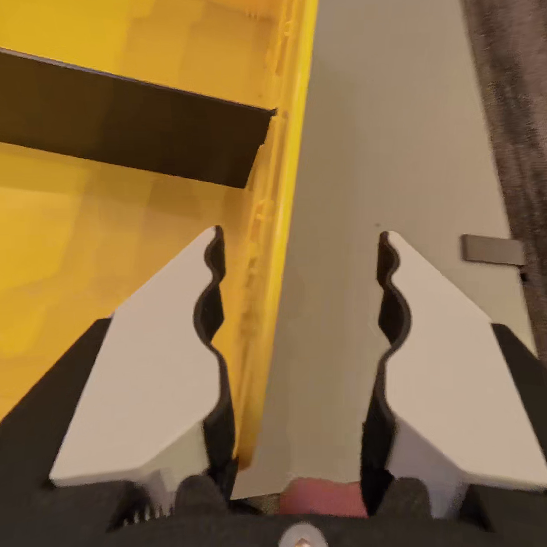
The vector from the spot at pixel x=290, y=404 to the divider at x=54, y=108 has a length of 18.6 centimetres.
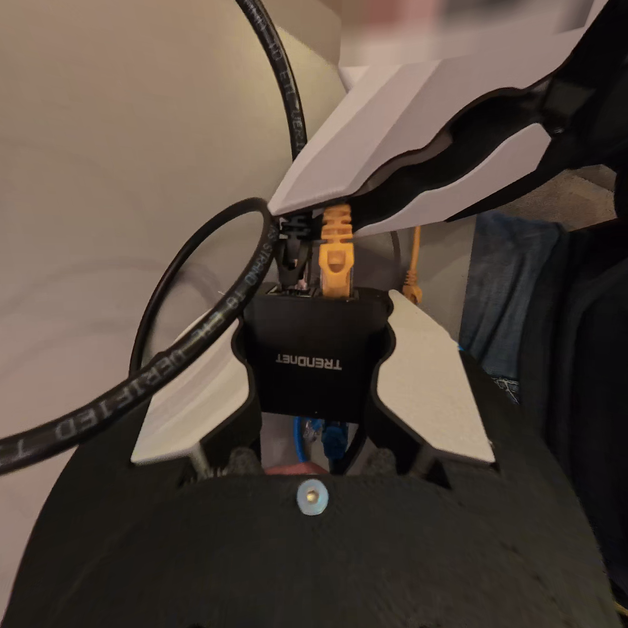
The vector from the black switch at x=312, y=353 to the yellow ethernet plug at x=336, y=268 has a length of 3.2 centimetres.
